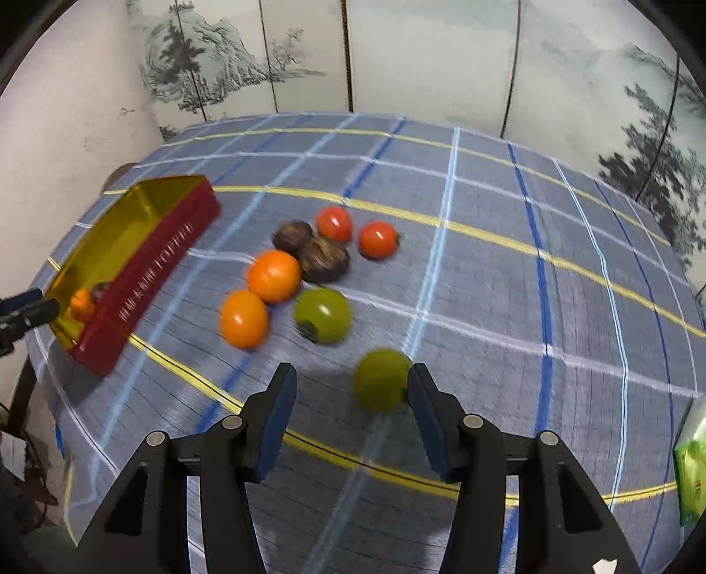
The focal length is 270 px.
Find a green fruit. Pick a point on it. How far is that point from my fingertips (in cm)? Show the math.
Where the fingertips would meet: at (352, 374), depth ~ 12.9 cm
Green fruit: at (322, 315), depth ~ 15.9 cm
Forward = object depth - fingertip depth = 15.9 - 12.9 = 3.0 cm
Right of the fingertips ~ -1.7 cm
Down from the fingertips ~ -2.7 cm
Total distance = sqrt(forward**2 + right**2 + down**2) = sqrt(3.0**2 + (-1.7)**2 + (-2.7)**2) = 4.4 cm
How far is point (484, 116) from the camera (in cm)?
60.1
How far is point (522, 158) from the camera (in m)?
0.352
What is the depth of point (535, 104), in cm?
47.6
